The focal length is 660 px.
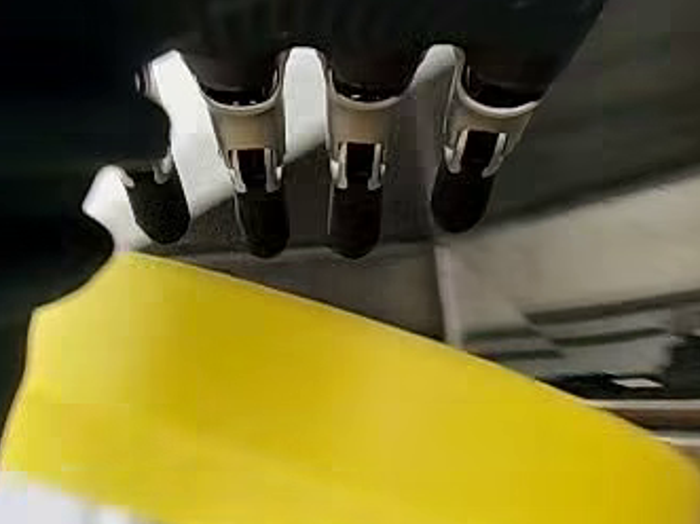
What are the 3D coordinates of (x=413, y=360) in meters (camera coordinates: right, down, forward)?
(0.011, 0.018, 0.122)

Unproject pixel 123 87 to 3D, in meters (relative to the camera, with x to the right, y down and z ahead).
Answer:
(-0.020, -0.015, 0.061)

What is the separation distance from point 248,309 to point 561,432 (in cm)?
6.2

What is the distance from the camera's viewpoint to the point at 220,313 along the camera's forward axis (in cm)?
12.1

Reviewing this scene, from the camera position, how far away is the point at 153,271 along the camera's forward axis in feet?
0.41

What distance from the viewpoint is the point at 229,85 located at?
0.12m

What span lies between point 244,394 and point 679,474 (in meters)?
0.09

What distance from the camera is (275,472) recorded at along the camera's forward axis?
4.72 inches

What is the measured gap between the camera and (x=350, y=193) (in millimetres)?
154

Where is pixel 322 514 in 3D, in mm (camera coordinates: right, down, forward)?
(-5, 48, 122)

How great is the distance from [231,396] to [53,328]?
40mm

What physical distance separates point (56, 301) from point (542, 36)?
66 millimetres

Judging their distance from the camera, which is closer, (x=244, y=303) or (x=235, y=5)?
(x=235, y=5)

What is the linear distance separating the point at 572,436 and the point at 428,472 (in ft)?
0.09

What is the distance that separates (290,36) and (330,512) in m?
0.08

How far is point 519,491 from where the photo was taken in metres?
0.12

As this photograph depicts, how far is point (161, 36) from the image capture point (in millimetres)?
64

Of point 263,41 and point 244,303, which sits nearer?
point 263,41

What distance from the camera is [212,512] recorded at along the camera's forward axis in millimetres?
120

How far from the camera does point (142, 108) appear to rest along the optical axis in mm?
65

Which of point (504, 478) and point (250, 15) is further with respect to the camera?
point (504, 478)
